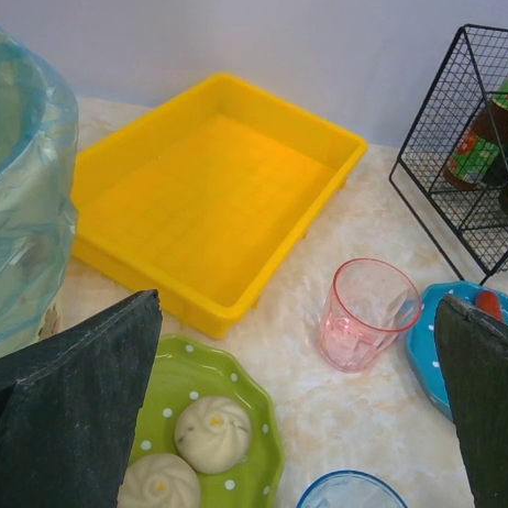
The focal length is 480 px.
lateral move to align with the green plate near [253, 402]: left 3.4 centimetres
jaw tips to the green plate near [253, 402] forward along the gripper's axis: 7.7 centimetres
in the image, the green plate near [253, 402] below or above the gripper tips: below
